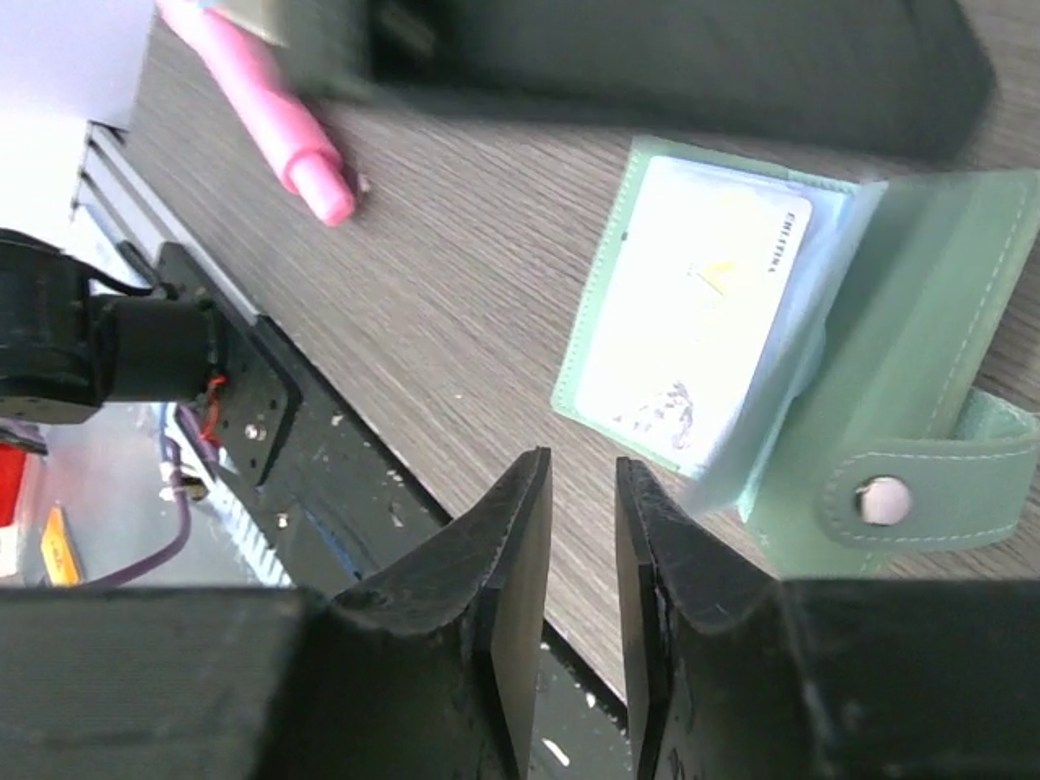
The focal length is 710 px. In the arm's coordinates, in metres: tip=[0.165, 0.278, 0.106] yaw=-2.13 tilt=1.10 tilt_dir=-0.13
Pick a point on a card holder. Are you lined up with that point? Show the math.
Card holder: pixel (943, 462)
Where the gripper would land if lowered straight down: (755, 463)
Gap right in the picture ≈ 0.063 m
Gap up in the picture ≈ 0.004 m
Picture right, in the arm's axes = (cos(yaw), sin(yaw)) = (cos(-2.13), sin(-2.13)) = (-0.531, -0.848)
Picture up, in the arm's axes = (-sin(yaw), cos(yaw)) = (0.848, -0.531)
Move = gap right × picture right + gap up × picture up = 0.063 × (-0.531, -0.848) + 0.004 × (0.848, -0.531) = (-0.030, -0.056) m
New position = tip + move = (0.165, 0.278) + (-0.030, -0.056) = (0.135, 0.222) m
Length of the move = √((-0.030)² + (-0.056)²) = 0.064 m
Lined up (within 0.02 m)? 0.064 ≥ 0.02, so no
